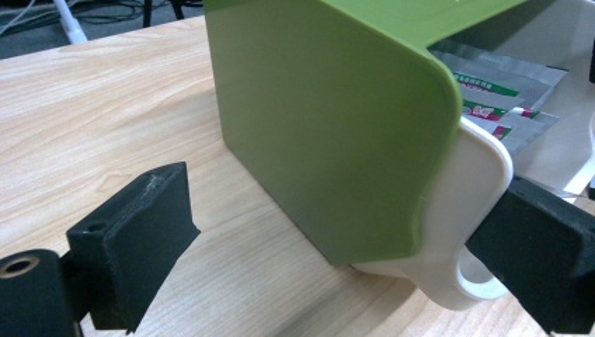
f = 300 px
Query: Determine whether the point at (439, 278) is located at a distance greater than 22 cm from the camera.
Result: no
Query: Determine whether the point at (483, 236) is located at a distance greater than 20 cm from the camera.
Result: no
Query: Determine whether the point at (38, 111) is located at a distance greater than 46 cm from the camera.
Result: no
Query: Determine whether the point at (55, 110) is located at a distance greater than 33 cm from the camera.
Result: no
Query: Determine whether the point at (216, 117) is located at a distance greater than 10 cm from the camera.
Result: yes
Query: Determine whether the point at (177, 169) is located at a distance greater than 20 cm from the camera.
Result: no
